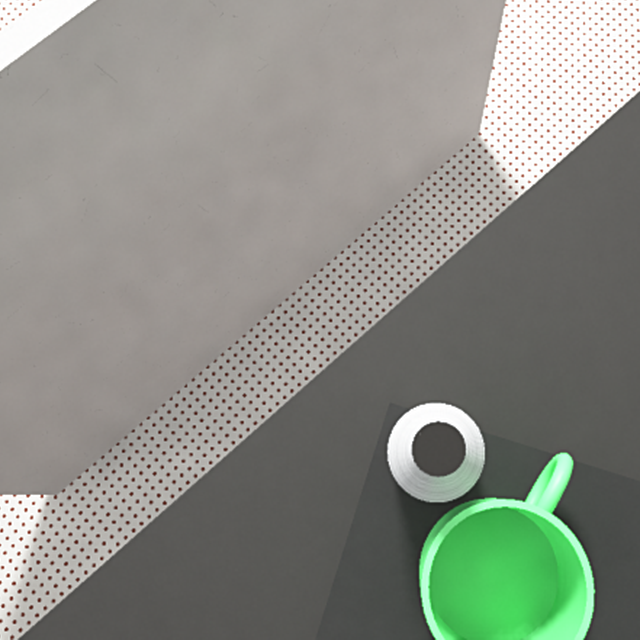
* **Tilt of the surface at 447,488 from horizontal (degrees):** 57
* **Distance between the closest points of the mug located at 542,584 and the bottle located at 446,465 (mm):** 8
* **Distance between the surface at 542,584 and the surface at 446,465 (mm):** 156
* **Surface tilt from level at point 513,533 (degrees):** 0
